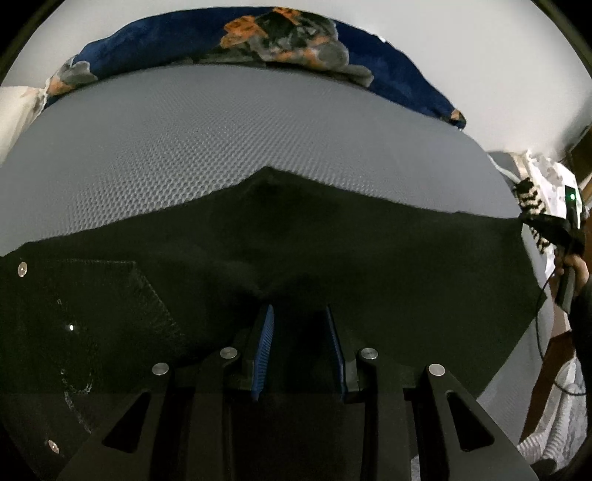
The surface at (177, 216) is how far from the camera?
146 mm from the camera.

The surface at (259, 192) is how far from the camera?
165 mm from the camera.

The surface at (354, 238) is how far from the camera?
175 mm from the camera.

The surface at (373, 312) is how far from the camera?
151 mm from the camera.

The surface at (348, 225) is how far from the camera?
180 mm from the camera.

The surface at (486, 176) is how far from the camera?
374 mm from the camera.

